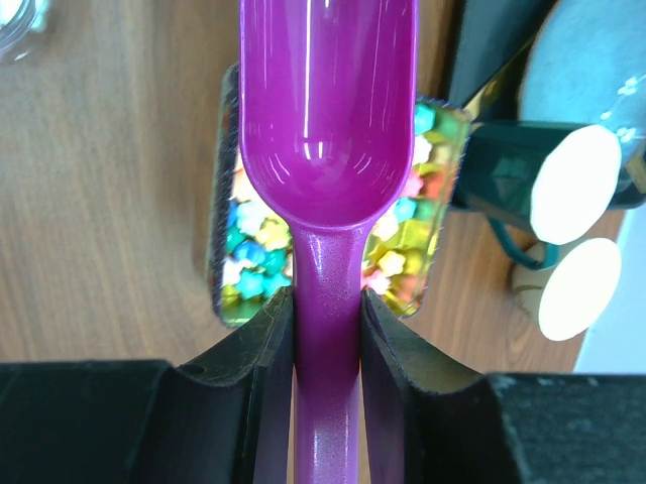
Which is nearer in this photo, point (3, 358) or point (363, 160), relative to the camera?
point (363, 160)

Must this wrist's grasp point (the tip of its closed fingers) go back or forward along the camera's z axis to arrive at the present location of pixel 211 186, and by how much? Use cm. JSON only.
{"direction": "forward", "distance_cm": 13.2}

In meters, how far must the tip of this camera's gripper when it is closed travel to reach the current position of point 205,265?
0.178

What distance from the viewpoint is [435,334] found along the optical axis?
43.8cm

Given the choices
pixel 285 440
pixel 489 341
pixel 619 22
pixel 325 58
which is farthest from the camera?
pixel 489 341

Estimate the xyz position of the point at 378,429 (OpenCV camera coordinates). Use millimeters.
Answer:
(10, 39, 85)

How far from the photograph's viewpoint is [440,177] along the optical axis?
0.318 metres

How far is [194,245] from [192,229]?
13mm

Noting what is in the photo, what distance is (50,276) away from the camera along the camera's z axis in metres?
0.260

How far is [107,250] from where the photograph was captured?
0.880ft

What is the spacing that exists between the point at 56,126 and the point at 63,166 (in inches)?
0.94

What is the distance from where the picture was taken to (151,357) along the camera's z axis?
308mm

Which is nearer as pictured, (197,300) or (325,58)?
(325,58)

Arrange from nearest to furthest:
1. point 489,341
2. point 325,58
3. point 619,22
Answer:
point 325,58
point 619,22
point 489,341

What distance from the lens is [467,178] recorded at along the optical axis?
0.323 m

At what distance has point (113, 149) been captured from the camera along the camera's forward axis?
0.249m

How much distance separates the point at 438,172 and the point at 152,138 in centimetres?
21.3

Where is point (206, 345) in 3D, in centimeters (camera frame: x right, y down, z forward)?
(-10.2, 8.0, 32.5)

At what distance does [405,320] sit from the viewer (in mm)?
411

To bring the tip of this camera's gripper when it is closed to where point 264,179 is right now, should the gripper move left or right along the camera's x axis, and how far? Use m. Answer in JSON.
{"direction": "left", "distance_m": 0.020}

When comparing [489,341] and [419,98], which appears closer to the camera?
[419,98]

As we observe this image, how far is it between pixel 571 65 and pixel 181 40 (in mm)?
346

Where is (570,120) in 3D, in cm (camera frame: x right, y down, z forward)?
(24.1, -12.9, 39.4)

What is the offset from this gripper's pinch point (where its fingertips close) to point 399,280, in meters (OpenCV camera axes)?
(0.063, 0.012, 0.211)

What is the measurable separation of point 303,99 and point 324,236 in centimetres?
5.3

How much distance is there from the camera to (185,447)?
44 millimetres

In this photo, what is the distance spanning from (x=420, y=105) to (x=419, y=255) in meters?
0.122
